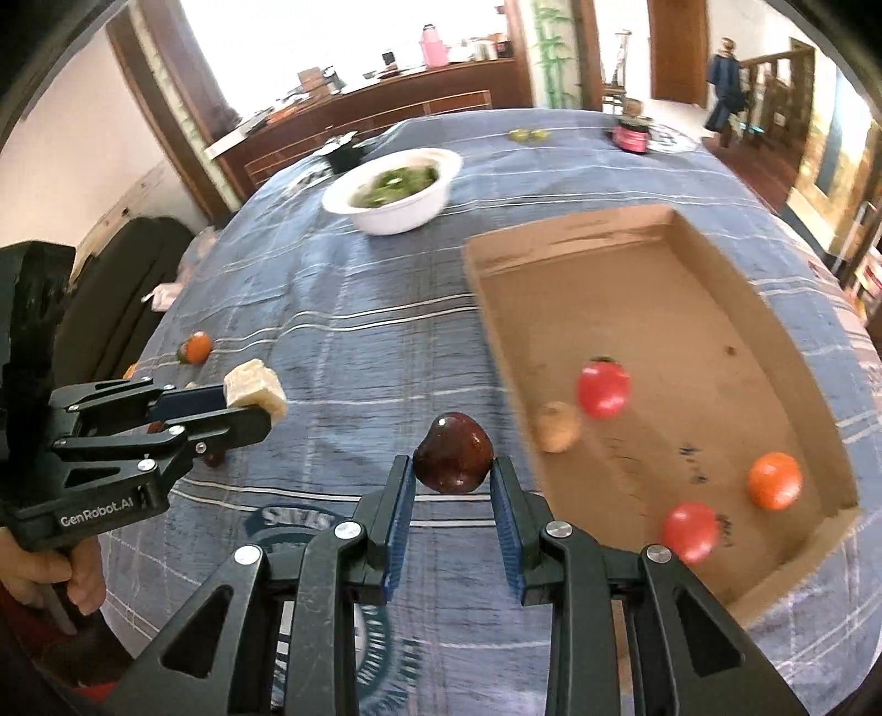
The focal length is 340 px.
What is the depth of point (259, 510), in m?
0.203
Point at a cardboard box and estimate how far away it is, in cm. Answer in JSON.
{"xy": [632, 287], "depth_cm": 23.9}
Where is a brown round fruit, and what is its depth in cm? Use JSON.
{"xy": [455, 456], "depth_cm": 11.4}
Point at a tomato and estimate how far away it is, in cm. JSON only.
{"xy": [690, 530], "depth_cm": 12.3}
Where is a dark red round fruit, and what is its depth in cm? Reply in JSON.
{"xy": [604, 384], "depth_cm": 17.4}
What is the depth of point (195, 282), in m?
0.403
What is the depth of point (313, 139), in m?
0.921
